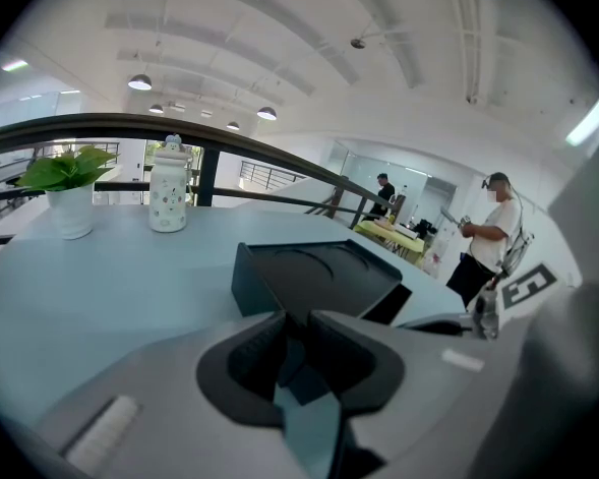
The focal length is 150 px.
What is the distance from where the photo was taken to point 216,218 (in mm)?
418

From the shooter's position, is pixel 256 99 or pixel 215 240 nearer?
pixel 215 240

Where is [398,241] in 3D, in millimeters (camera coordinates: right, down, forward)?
(952, 23, 1347)

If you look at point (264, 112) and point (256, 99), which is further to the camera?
point (256, 99)

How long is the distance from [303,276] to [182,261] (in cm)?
20.4

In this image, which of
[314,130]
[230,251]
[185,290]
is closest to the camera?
[185,290]

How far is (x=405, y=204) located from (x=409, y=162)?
125.4 cm

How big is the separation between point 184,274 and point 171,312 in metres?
0.073

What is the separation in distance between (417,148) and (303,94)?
3688 mm

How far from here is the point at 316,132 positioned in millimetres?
3794

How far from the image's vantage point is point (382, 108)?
8.350 feet

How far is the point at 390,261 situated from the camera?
1.815 feet

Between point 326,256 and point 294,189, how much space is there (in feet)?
8.784

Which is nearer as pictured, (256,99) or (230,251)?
(230,251)

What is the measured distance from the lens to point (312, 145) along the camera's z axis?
4.031 meters

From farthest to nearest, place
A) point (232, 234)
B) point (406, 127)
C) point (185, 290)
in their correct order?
point (406, 127) → point (232, 234) → point (185, 290)

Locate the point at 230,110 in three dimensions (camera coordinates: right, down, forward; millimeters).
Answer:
(-2635, -5002, 4507)

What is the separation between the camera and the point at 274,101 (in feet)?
13.478

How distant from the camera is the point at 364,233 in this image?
1.521m

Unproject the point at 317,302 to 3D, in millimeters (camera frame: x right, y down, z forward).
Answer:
(18, 62, 144)

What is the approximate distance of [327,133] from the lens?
357.7 cm

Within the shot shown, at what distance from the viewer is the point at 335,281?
0.187 meters

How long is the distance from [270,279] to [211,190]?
1.826 ft
